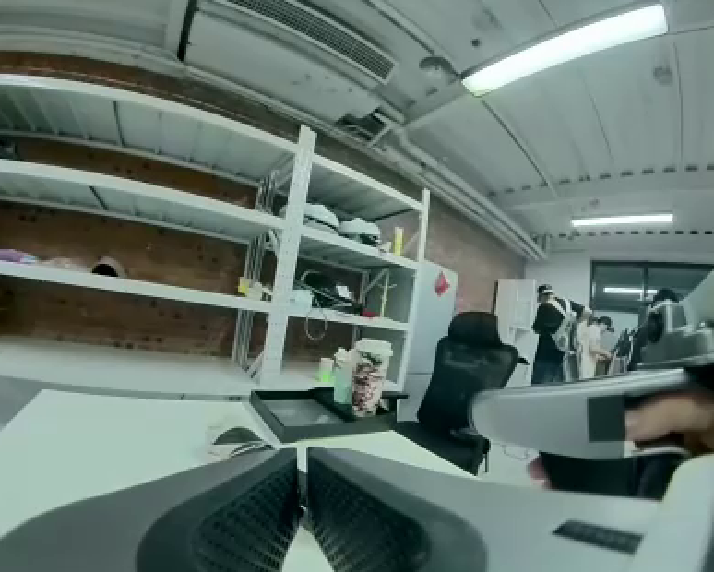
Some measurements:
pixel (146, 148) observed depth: 132.1 centimetres
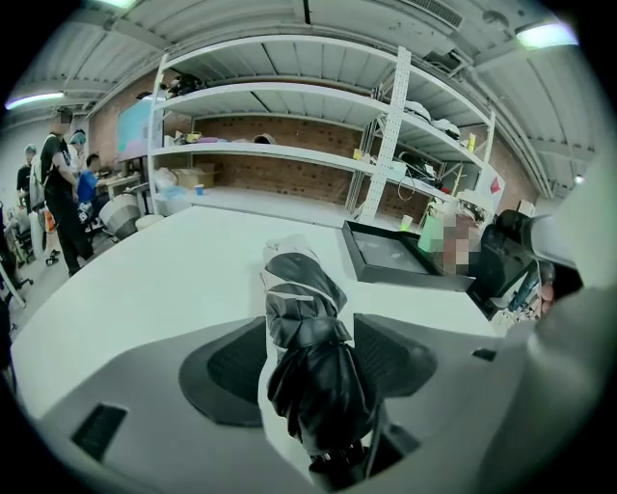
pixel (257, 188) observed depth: 154.5 centimetres
